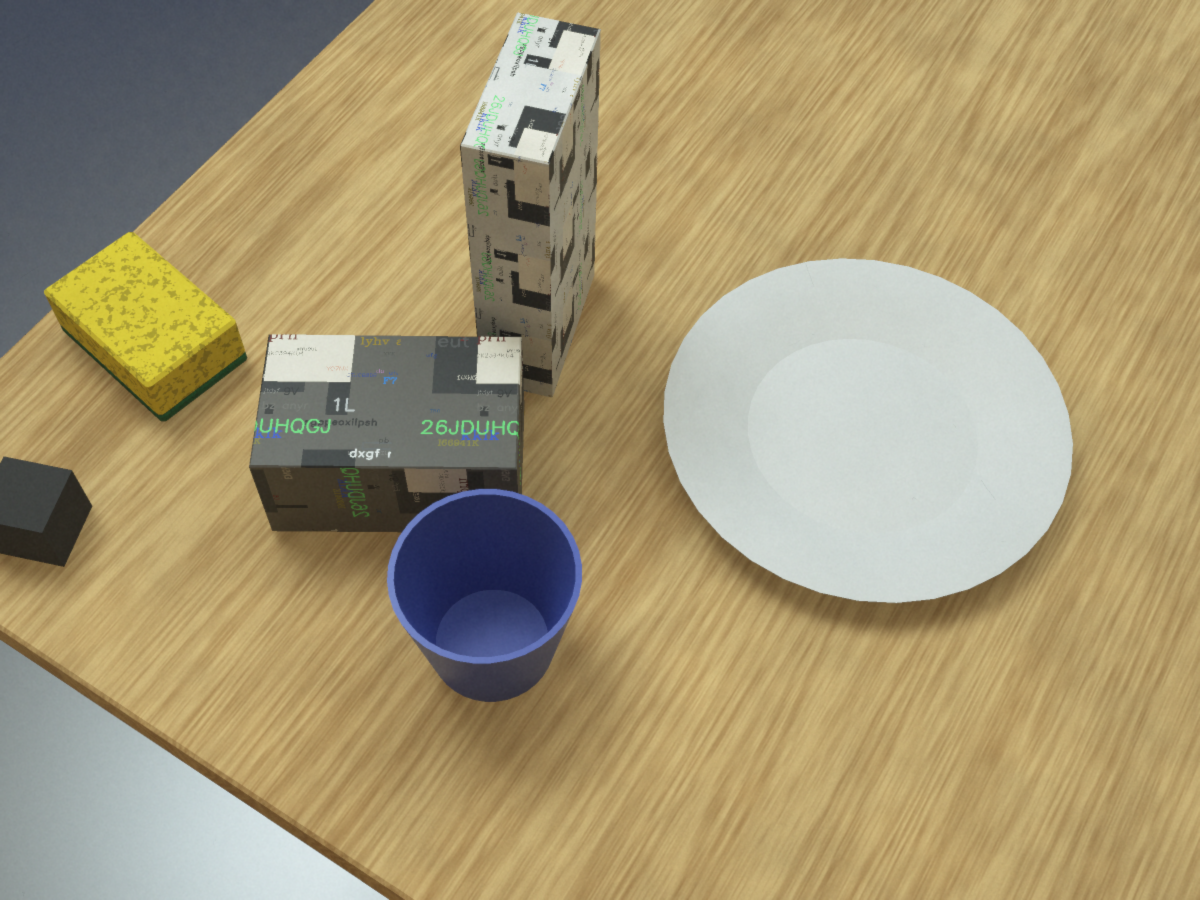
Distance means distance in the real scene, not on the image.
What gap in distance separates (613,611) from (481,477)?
0.099 m

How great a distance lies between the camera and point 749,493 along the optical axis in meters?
0.762

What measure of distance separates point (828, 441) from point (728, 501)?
0.073 metres

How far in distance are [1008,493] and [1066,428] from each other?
0.051 meters

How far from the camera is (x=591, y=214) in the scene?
787mm

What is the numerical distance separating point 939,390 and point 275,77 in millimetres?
1545

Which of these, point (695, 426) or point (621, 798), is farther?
point (695, 426)

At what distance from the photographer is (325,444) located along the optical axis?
0.705 m

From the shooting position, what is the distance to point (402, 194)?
87.9cm

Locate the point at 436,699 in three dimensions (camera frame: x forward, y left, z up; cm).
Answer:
(70.8, 8.0, -12.3)

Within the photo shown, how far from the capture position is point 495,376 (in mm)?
728

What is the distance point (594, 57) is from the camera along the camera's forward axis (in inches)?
27.15

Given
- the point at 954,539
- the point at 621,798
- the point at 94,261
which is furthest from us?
the point at 94,261

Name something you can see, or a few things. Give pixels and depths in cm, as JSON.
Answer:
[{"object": "cup", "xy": [486, 589], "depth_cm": 73.4}, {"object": "cube", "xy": [40, 511], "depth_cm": 71.6}]

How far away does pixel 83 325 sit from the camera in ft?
2.551

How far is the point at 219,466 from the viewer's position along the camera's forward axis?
0.775 metres

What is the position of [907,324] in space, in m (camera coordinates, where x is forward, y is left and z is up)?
(0.823, -0.176, 0.072)
